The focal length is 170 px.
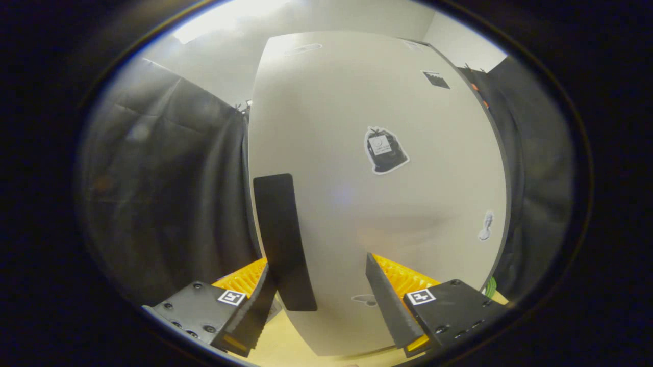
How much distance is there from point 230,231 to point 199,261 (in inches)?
9.68

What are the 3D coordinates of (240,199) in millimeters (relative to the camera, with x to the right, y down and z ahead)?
(-467, 56, 774)

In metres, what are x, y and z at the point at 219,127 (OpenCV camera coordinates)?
(-0.608, -0.393, 0.698)

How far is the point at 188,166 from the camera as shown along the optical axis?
528 mm

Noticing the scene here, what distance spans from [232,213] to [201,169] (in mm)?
289

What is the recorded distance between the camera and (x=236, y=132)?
0.812 metres

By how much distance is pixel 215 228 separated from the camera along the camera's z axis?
60.4 cm

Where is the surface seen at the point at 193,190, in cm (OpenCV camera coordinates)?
(-59.9, 0.1, 54.4)

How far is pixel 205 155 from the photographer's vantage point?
62.2 centimetres

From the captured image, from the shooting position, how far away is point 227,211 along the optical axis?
686 mm

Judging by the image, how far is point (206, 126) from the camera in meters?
0.619

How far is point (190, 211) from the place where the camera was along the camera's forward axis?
0.512 metres

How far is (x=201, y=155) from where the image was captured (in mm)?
596

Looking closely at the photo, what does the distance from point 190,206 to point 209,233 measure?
166 mm

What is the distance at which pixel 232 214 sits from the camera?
2.336 ft

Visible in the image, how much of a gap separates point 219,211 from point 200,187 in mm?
160
